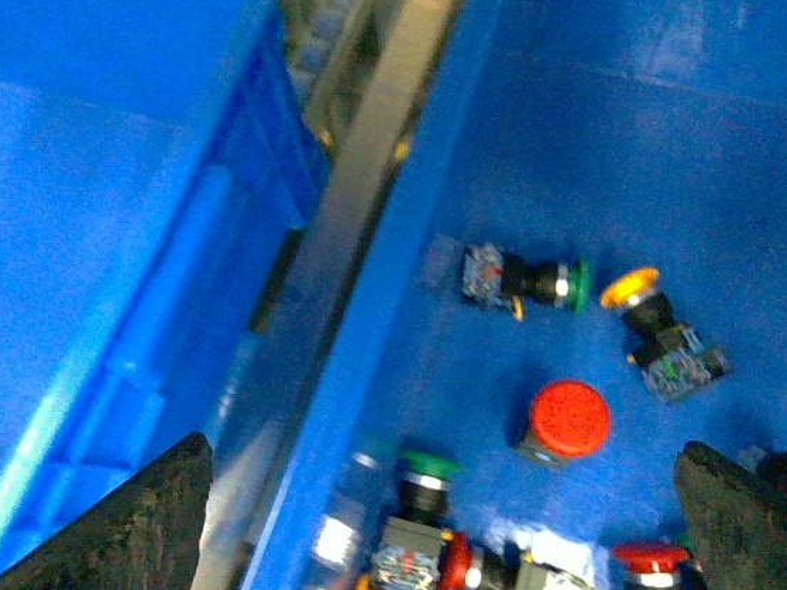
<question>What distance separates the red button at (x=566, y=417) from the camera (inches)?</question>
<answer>10.3</answer>
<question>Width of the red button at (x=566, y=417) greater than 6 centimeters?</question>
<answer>No</answer>
